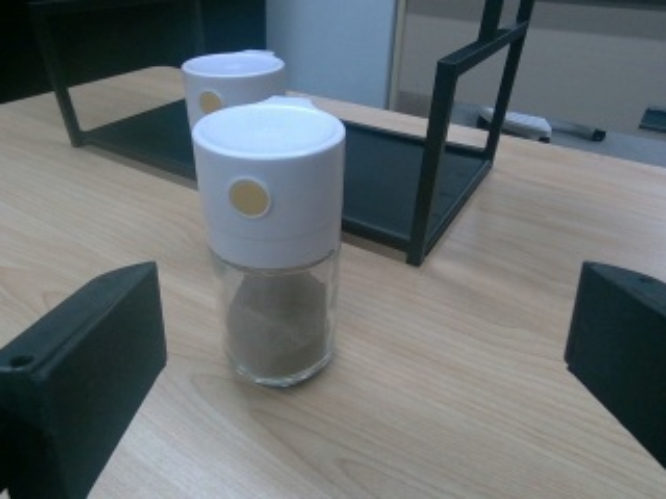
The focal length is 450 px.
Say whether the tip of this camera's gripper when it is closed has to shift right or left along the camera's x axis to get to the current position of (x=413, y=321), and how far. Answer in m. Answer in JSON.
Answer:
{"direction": "right", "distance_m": 0.047}

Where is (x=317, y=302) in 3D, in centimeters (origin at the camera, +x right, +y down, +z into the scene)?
(-0.8, 2.6, 22.5)

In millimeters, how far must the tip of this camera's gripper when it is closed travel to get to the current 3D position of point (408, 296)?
224

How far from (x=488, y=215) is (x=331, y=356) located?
0.232 meters

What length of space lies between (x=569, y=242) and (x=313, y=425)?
0.284 m

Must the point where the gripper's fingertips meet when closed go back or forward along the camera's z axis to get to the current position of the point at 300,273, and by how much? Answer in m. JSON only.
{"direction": "forward", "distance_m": 0.093}

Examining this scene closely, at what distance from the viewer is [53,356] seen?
2.36 inches

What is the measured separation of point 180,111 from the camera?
627mm

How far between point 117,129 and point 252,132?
0.447 meters

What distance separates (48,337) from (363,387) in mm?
216

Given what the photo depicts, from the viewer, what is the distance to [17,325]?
0.291m

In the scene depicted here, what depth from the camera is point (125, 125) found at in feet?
1.877

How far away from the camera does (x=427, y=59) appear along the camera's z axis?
5.599ft

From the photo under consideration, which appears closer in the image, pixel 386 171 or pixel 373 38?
pixel 386 171

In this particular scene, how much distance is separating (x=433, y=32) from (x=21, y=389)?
5.989 ft

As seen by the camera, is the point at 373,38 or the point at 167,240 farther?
the point at 373,38

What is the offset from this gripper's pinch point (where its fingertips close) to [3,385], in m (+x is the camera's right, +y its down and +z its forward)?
(-0.049, 0.011, -0.056)

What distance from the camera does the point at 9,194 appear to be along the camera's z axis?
44.0cm

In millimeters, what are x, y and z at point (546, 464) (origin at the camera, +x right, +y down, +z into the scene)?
(106, 107, 226)

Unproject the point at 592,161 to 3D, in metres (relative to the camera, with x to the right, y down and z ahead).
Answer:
(0.310, -0.106, 0.544)

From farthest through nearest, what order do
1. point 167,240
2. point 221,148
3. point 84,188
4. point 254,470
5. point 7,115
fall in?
1. point 7,115
2. point 84,188
3. point 167,240
4. point 254,470
5. point 221,148

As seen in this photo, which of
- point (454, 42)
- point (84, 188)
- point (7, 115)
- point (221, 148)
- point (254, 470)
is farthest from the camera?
point (454, 42)

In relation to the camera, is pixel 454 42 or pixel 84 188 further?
pixel 454 42

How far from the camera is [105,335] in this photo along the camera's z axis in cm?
7.1

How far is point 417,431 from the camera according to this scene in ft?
0.783

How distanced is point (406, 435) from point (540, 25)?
5.131 ft

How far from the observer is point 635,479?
0.221 metres
